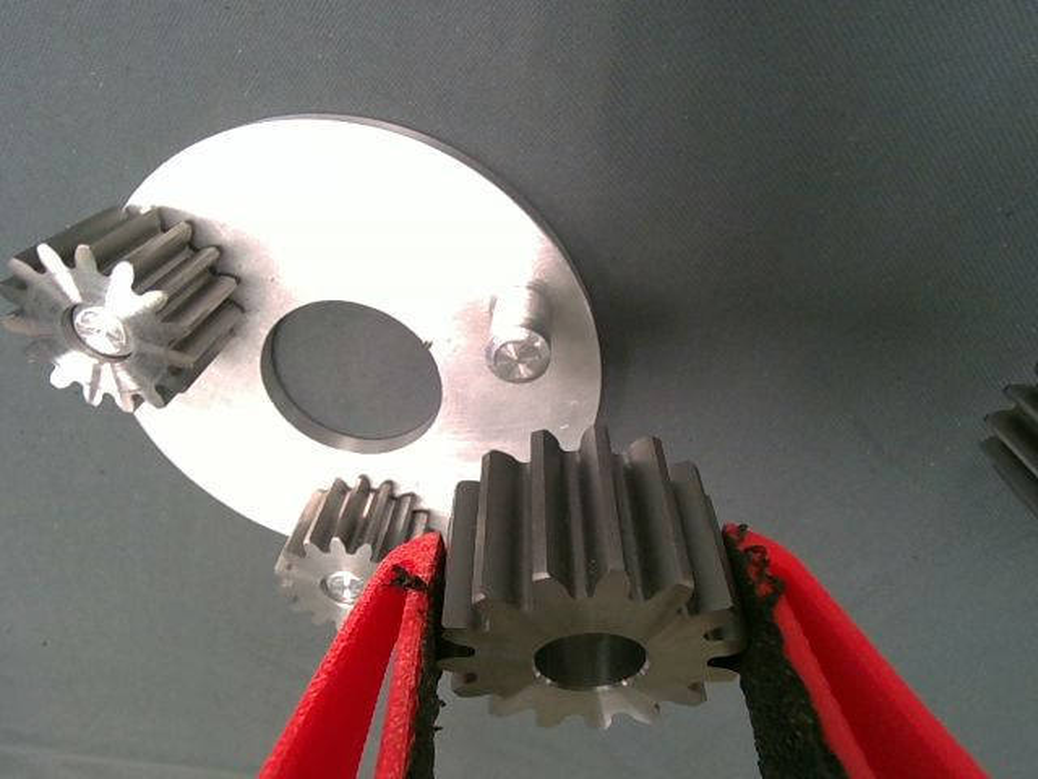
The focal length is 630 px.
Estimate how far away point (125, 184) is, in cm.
14.3
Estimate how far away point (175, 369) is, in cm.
13.6
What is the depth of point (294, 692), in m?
0.260
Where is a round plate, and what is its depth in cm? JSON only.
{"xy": [321, 206], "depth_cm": 14.1}
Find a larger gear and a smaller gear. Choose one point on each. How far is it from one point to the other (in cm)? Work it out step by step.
Larger gear: at (589, 604), depth ~ 7.6 cm
Smaller gear: at (347, 528), depth ~ 17.3 cm
Offset in the image plane ~ 5.9 cm
Depth offset = 17.3 - 7.6 = 9.7 cm
Total distance = sqrt(offset in the image plane**2 + depth offset**2) = sqrt(5.9**2 + 9.7**2) = 11.4 cm
